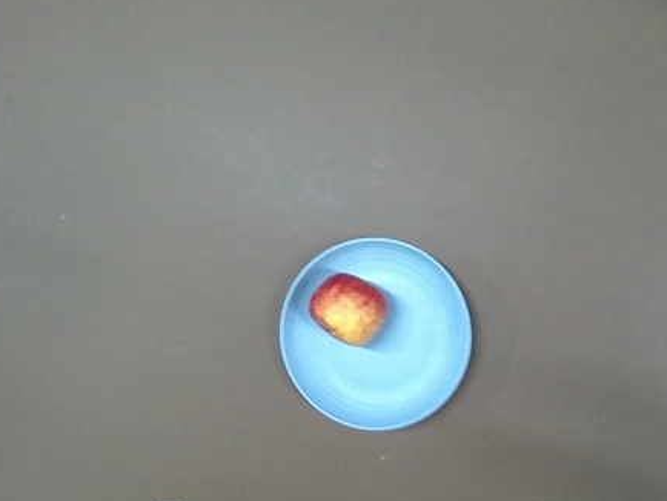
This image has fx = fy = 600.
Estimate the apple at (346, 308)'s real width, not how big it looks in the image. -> 67 mm
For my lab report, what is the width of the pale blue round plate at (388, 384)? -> 201 mm
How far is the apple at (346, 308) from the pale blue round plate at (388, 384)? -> 131 mm
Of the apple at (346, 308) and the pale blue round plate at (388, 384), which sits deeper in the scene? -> The pale blue round plate
